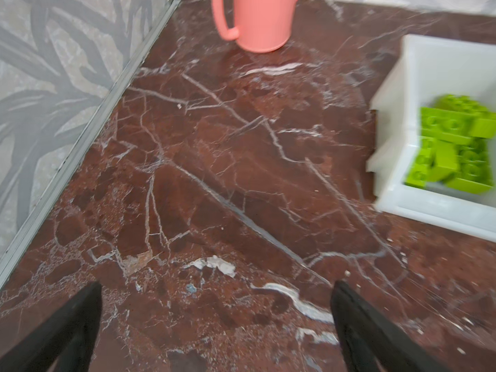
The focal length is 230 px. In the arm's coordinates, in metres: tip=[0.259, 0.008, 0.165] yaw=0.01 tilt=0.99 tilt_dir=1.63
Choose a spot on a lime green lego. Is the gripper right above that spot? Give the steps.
Lime green lego: at (447, 161)
Going straight down, the gripper lands at: (223, 303)
Error right in the picture: about 0.233 m
Error up in the picture: about 0.117 m
Picture right, in the arm's axes = (cos(yaw), sin(yaw)) = (cos(0.01), sin(0.01)) = (1.000, 0.010)
Picture up, in the arm's axes = (-sin(yaw), cos(yaw)) = (-0.010, 1.000)
Move = error right * picture right + error up * picture up = 0.233 * (1.000, 0.010) + 0.117 * (-0.010, 1.000) = (0.232, 0.119) m
Goal = tip + move = (0.259, 0.008) + (0.232, 0.119) = (0.491, 0.127) m
Distance to move = sqrt(0.232^2 + 0.119^2) = 0.261 m
Lined up (within 0.02 m)? 0.261 >= 0.02, so no
